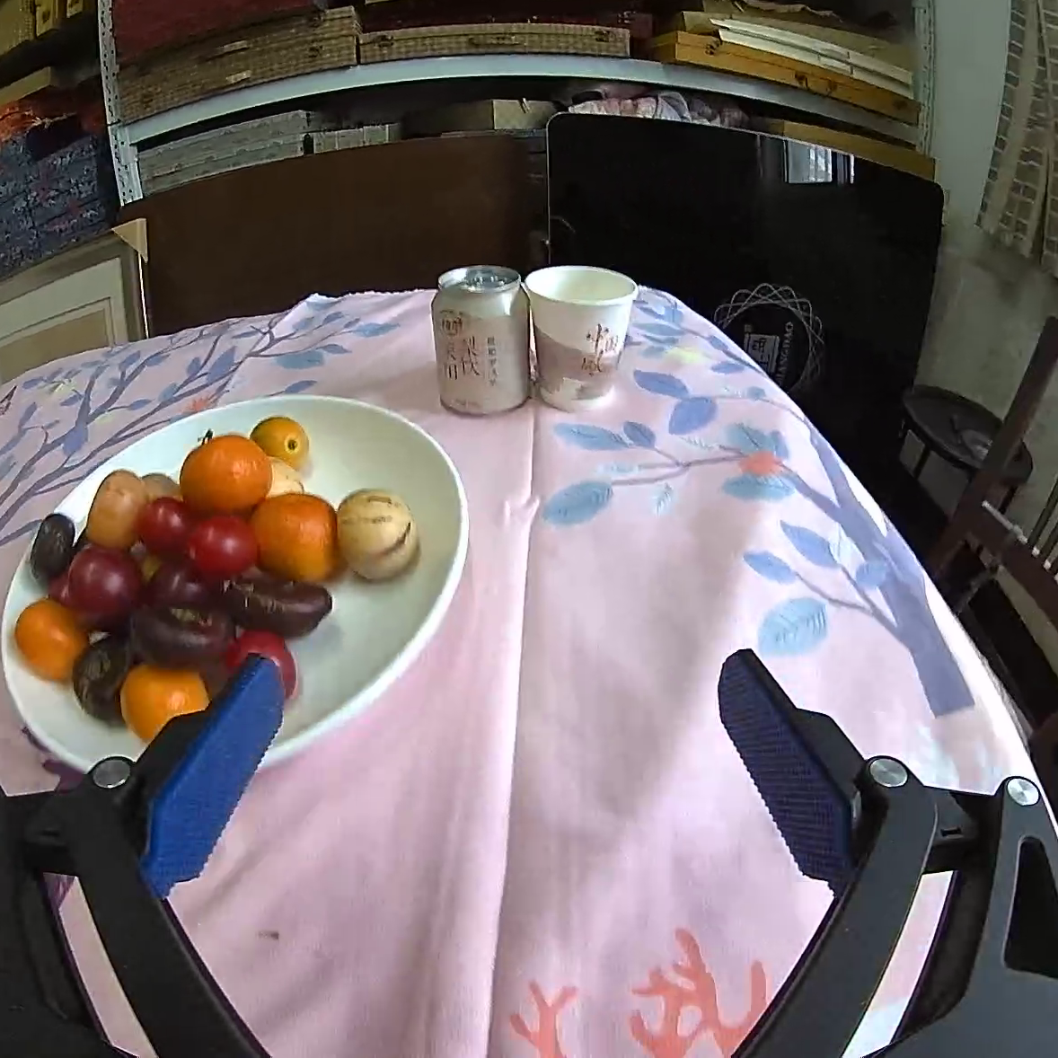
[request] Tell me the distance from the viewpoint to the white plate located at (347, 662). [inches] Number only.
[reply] 8.6
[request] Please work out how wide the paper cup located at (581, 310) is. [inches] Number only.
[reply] 2.3
